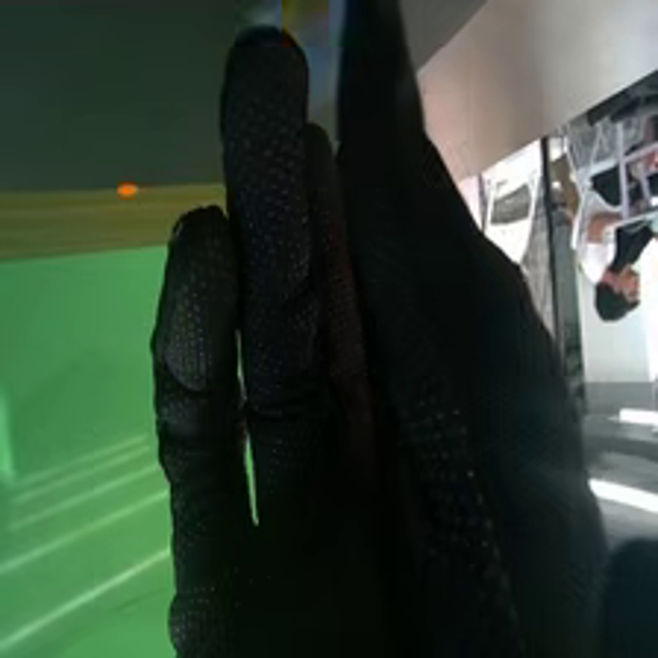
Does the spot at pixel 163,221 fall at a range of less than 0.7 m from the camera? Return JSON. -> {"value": true}
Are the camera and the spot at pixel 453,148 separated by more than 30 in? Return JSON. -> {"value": false}
